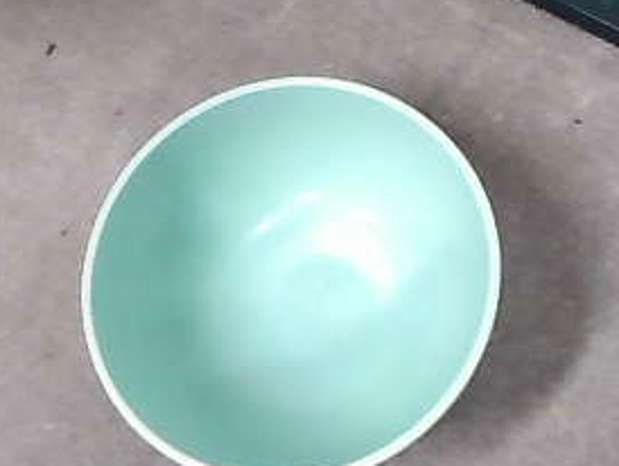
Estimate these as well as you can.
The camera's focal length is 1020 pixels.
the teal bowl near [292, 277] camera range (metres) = 0.329
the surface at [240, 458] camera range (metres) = 0.262
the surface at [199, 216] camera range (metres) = 0.315
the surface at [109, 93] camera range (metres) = 0.382
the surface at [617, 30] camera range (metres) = 0.338
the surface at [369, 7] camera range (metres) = 0.369
